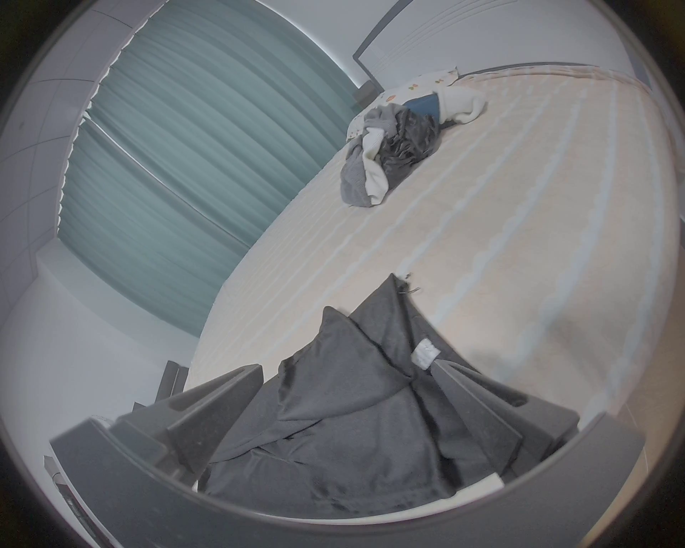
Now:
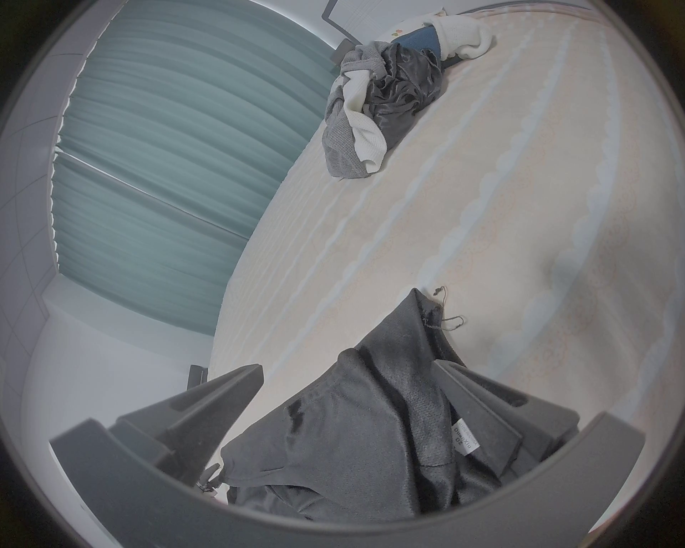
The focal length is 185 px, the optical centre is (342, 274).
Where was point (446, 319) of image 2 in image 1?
[411, 291]
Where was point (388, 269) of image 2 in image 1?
[379, 265]
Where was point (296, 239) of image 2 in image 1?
[307, 247]
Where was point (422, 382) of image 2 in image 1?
[395, 322]
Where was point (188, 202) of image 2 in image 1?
[200, 201]
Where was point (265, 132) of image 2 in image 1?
[284, 152]
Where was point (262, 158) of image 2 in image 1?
[276, 175]
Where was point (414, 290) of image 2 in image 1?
[392, 274]
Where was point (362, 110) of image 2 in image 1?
[374, 159]
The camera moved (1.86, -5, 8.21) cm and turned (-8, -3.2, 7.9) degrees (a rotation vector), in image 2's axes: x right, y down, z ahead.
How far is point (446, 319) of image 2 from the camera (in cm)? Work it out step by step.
Match in image 1: (411, 291)
Lens distortion: too large to triangulate
Depth by eye ≈ 11.0 cm
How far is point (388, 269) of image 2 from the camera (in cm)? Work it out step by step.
Match in image 1: (379, 265)
Lens distortion: small
Corrected for the turn = (379, 265) rotated by (8, 3.2, -7.9) degrees = (387, 233)
Shift in y = 233 - 269 = -36 px
Pixels from centre = 233 - 274 = -41 px
Depth = (focal length · move down - pixels from centre · move ahead) / shift = (185 · (-5) - (-41) · 8.21) / (-36) = (-925 - (-336.61)) / (-36) = -588.39 / (-36) = 16.3 cm
